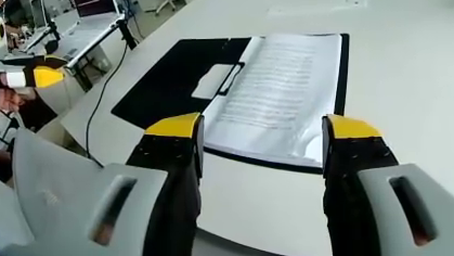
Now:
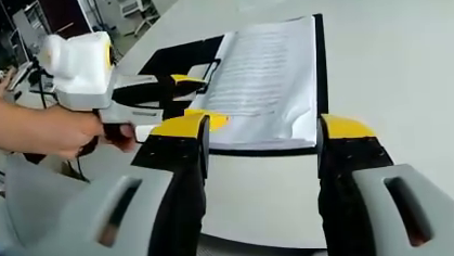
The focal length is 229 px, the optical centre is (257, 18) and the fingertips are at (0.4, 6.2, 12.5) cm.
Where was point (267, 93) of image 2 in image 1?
[286, 108]
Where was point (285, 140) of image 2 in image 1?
[298, 157]
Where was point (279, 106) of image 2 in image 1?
[296, 123]
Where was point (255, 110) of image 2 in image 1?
[272, 122]
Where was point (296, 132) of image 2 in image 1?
[309, 152]
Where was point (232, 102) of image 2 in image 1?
[251, 110]
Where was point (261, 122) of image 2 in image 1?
[277, 135]
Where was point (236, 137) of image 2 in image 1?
[251, 146]
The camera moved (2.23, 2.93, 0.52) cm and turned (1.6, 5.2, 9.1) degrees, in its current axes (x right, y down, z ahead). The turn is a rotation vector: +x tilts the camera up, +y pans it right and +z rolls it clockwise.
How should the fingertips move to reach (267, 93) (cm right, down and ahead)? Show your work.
Match in image 1: (286, 108)
Lens distortion: too large to triangulate
Estimated depth ≈ 32.7 cm
Right of the camera ≈ 1.4 cm
Down from the camera ≈ 11.1 cm
Offset = (right, down, depth) − fingertips = (1.4, 11.1, 32.7) − (0.4, 6.2, 12.5) = (1.0, 4.9, 20.2) cm
Would closing now pinch that exact spot? no
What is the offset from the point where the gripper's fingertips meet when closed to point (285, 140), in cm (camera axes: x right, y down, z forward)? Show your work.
Match in image 1: (298, 157)
Lens distortion: too large to triangulate
Estimated depth ≈ 24.1 cm
Right of the camera ≈ 3.3 cm
Down from the camera ≈ 14.3 cm
Offset = (right, down, depth) − fingertips = (3.3, 14.3, 24.1) − (0.4, 6.2, 12.5) = (2.9, 8.1, 11.6) cm
Would closing now pinch that exact spot? no
